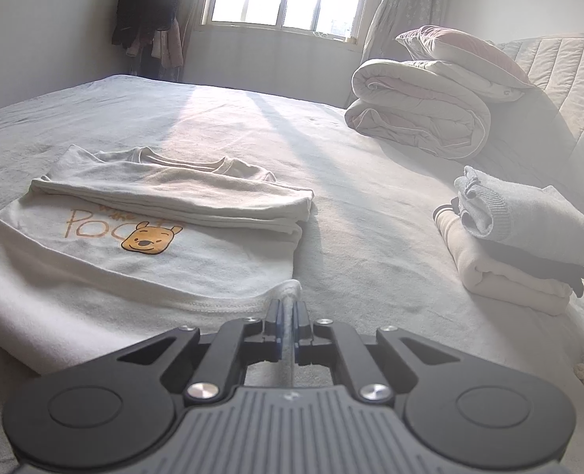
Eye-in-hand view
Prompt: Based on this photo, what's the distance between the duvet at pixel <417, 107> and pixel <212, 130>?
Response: approximately 64.8 cm

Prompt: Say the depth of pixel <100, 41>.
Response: approximately 158.4 cm

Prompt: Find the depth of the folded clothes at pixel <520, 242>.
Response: approximately 22.1 cm

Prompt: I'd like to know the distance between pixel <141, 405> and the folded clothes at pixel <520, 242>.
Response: approximately 30.8 cm

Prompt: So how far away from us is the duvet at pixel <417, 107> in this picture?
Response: approximately 82.0 cm

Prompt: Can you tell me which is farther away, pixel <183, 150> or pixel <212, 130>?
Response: pixel <212, 130>

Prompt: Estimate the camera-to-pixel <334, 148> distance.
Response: approximately 61.9 cm

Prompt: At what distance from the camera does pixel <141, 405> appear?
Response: approximately 4.8 cm

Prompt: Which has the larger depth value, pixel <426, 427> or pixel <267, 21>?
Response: pixel <267, 21>

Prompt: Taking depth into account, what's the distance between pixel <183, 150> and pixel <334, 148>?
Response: approximately 32.3 cm

